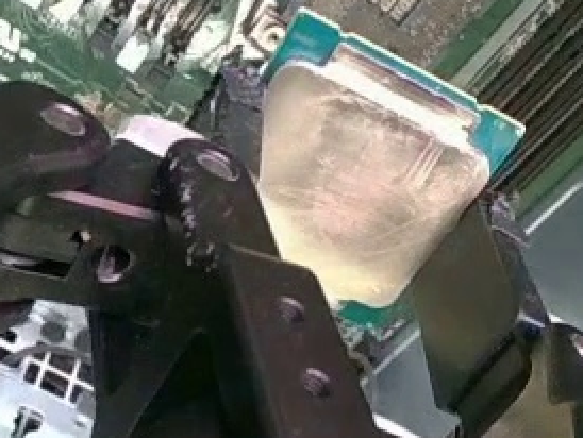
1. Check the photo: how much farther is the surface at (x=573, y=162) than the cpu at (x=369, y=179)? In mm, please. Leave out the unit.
148
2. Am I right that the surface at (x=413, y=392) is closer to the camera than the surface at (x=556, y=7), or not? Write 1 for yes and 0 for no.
0
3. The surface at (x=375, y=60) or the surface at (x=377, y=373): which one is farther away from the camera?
surface at (x=377, y=373)
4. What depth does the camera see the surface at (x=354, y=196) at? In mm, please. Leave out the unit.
148
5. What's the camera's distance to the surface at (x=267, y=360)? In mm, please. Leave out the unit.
78
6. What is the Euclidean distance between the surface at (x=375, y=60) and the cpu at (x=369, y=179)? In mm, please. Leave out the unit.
21
